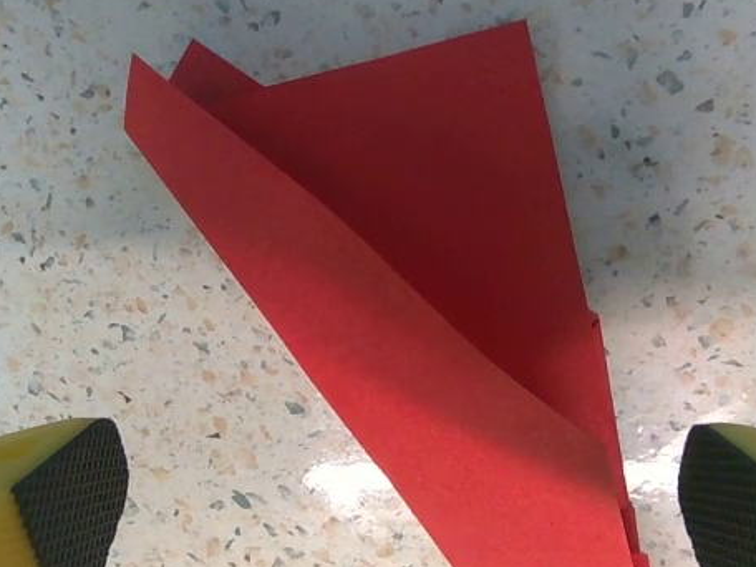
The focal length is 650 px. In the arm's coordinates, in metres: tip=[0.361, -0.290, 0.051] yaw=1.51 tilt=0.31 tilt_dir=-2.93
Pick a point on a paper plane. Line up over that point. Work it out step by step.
Paper plane: pixel (433, 269)
Where the gripper would land: (413, 374)
Error right in the picture ≈ 0.003 m
Error up in the picture ≈ 0.018 m
Picture right, in the arm's axes = (cos(yaw), sin(yaw)) = (cos(1.51), sin(1.51)) = (0.061, 0.998)
Picture up, in the arm's axes = (-sin(yaw), cos(yaw)) = (-0.998, 0.061)
Move = error right * picture right + error up * picture up = 0.003 * (0.061, 0.998) + 0.018 * (-0.998, 0.061) = (-0.018, 0.004) m
Goal = tip + move = (0.361, -0.290) + (-0.018, 0.004) = (0.343, -0.286) m
Distance to move = sqrt((-0.018)^2 + 0.004^2) = 0.018 m
Lined up before moving (within 0.02 m)? 0.018 < 0.02, so yes
